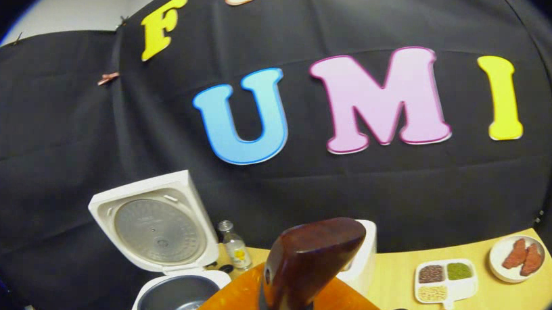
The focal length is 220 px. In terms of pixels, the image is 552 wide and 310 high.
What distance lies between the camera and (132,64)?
2.236ft

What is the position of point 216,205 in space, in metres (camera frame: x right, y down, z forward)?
(-0.214, 0.204, 0.741)

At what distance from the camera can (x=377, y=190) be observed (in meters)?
0.56

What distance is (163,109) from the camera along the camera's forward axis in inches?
28.24

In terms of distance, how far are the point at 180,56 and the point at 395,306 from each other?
1.03 metres

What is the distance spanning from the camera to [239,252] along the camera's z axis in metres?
0.55

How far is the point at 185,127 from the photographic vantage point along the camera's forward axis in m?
0.72

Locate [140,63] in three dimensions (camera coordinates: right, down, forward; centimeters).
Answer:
(-56.2, -43.6, 68.9)

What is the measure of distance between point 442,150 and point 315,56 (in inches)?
18.20

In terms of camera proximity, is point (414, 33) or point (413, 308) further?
point (414, 33)

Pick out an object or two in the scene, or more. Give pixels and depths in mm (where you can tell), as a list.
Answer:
- wooden spoon [310,259]: 55 mm
- small plate [516,256]

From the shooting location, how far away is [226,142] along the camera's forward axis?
67.4 centimetres

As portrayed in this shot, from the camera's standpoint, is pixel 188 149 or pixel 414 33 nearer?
pixel 414 33

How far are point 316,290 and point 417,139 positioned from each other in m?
0.57

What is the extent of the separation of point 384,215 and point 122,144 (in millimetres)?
1045

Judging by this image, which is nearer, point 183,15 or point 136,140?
point 183,15

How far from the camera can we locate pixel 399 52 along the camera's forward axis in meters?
0.46

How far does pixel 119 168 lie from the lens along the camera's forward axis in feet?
2.59
